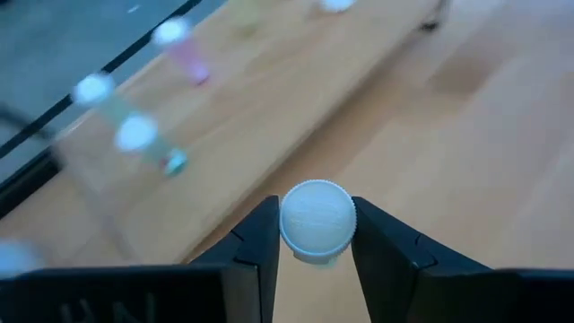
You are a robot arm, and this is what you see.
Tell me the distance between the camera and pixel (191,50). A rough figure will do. 272mm.
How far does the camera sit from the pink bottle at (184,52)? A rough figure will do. 265mm.
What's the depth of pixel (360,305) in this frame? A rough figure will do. 246mm.
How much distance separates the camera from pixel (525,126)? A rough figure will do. 289mm.
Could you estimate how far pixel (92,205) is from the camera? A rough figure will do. 263mm.
